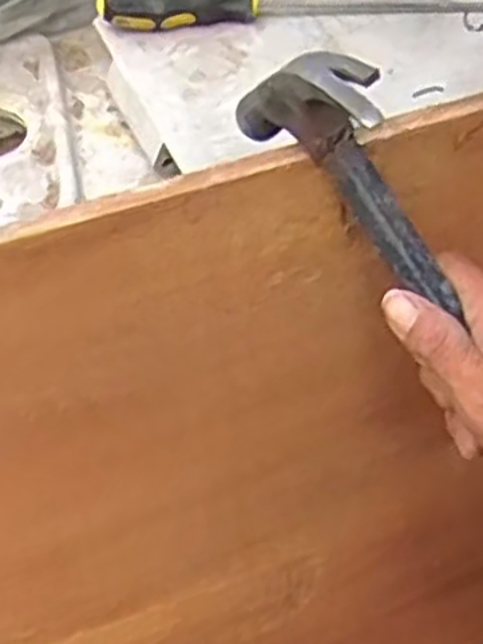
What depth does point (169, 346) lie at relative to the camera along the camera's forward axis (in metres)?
0.448

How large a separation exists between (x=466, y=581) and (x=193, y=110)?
0.402m

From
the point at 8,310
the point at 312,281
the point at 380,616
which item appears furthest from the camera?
the point at 380,616

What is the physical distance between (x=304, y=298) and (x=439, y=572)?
297mm

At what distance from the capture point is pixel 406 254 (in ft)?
1.364

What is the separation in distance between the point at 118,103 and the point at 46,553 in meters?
0.299

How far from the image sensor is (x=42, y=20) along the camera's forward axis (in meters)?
0.672

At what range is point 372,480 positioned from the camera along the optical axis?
57.2 centimetres

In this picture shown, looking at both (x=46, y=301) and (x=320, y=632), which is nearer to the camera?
(x=46, y=301)

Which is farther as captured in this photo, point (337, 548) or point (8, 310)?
point (337, 548)

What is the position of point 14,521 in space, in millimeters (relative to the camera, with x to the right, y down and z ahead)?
(-118, 103, 467)

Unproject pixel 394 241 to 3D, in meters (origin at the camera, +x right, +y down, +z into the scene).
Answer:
(0.071, -0.038, 0.415)

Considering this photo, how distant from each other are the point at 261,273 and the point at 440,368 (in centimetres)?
10.1

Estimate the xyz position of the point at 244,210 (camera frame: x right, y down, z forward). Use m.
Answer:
(0.001, -0.053, 0.422)

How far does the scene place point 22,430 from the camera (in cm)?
44.2

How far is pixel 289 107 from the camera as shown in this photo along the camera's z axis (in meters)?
0.399

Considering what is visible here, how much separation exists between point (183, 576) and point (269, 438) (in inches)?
4.26

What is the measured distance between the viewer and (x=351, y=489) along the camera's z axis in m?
0.566

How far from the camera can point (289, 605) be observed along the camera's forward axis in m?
0.606

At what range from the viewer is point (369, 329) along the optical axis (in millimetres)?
497

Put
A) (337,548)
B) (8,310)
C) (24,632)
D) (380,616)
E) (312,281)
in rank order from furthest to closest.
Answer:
(380,616) > (337,548) > (24,632) > (312,281) > (8,310)

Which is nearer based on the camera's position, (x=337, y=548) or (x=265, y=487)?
(x=265, y=487)

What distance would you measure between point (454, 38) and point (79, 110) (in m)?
0.268
